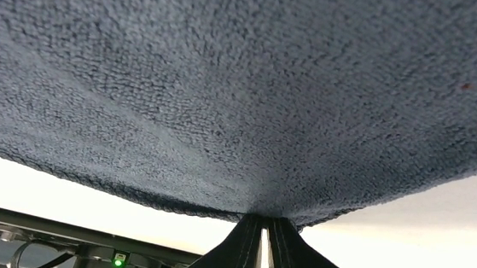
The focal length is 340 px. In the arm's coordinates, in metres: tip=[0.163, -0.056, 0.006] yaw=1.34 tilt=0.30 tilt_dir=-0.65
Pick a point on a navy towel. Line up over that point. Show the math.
Navy towel: pixel (267, 82)
Going straight down, the gripper lands at: (258, 215)
Offset right in the image ≈ 0.003 m
Offset up in the image ≈ 0.089 m
Image right, in the arm's axes = (cos(yaw), sin(yaw)) = (cos(1.34), sin(1.34)) = (0.229, 0.973)
Image up, in the arm's axes = (-sin(yaw), cos(yaw)) = (-0.973, 0.229)
Move = offset right · image right + offset up · image up = 0.003 · (0.229, 0.973) + 0.089 · (-0.973, 0.229) = (-0.086, 0.023) m
Target = tip + move = (0.163, -0.056) + (-0.086, 0.023) = (0.077, -0.033) m
Distance to move = √((-0.086)² + 0.023²) = 0.089 m
Lined up before moving (within 0.02 m)? 0.089 ≥ 0.02, so no
